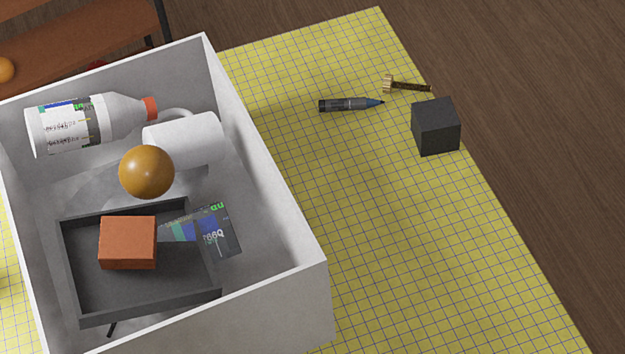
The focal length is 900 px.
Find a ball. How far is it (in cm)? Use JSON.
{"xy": [147, 172], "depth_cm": 104.7}
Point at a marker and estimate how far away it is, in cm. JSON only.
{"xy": [347, 104], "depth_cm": 129.5}
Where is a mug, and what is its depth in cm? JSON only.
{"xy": [187, 138], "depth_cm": 112.1}
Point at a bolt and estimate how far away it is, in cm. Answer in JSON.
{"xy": [403, 85], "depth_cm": 130.8}
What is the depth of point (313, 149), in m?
1.268
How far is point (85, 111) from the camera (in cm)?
110.8
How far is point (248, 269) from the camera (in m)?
1.146
